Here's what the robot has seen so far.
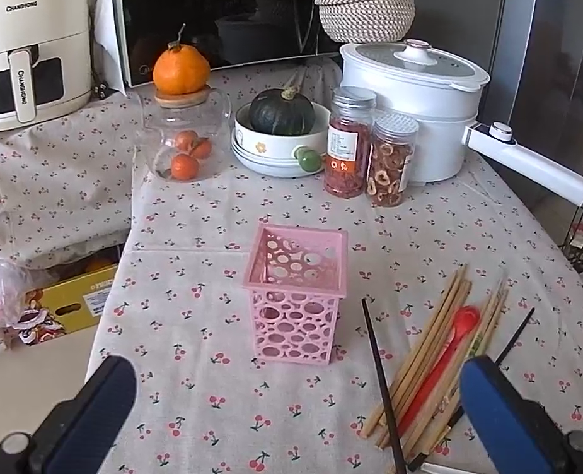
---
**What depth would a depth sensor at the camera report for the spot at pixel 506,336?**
14 inches.

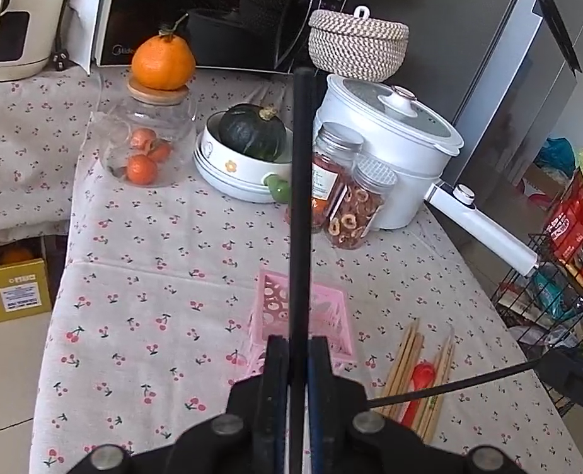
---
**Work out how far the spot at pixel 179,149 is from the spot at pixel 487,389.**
Looks like 21 inches.

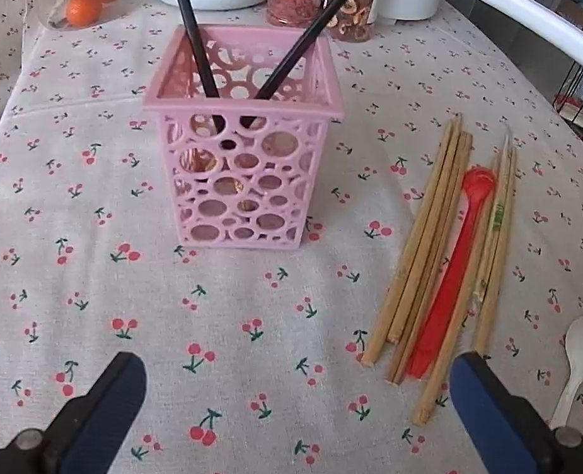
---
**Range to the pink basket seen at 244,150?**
6 inches from the camera.

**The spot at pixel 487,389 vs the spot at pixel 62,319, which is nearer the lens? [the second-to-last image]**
The spot at pixel 62,319 is the nearer one.

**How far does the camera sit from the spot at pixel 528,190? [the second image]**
It's roughly 93 inches from the lens.

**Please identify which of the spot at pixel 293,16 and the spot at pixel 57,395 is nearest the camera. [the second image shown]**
The spot at pixel 57,395, by the look of it.

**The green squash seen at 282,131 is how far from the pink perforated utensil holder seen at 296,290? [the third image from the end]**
Just about 13 inches.

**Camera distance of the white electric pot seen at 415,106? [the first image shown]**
Roughly 19 inches from the viewpoint.

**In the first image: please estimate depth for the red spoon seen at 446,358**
Somewhere near 13 inches.

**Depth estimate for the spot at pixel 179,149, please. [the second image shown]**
It's about 21 inches away.

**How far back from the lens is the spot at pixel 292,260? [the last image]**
Its depth is about 9 inches.

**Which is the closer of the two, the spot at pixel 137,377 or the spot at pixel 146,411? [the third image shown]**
Closer: the spot at pixel 137,377

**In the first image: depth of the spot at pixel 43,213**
It's 23 inches away.

